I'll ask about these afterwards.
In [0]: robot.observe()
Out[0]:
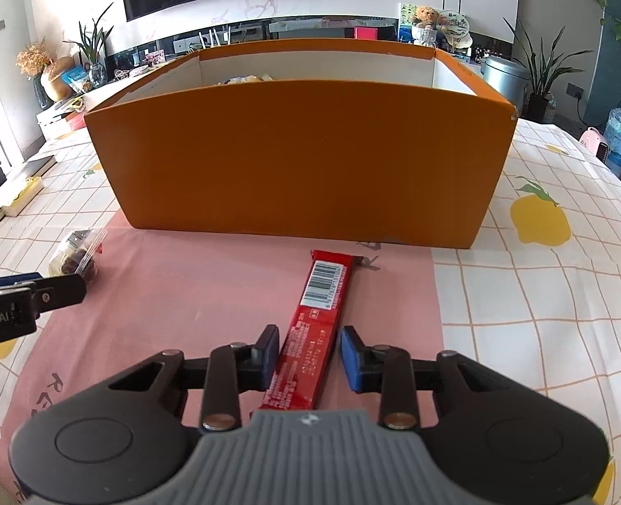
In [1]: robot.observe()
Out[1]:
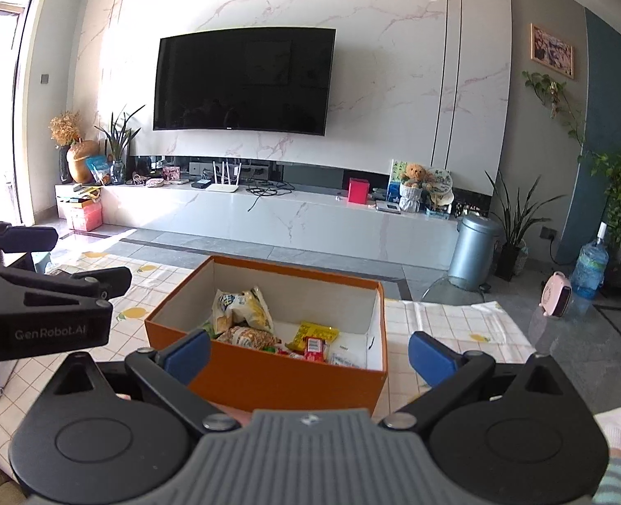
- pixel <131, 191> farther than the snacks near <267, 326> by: 55 inches.
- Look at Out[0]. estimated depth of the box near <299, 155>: 7 inches.
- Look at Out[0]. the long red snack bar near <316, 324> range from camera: 6 inches.
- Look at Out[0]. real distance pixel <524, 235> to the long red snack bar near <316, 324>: 8 inches.
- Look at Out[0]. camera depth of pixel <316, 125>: 6 inches.
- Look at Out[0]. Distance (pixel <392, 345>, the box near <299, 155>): 5 inches.
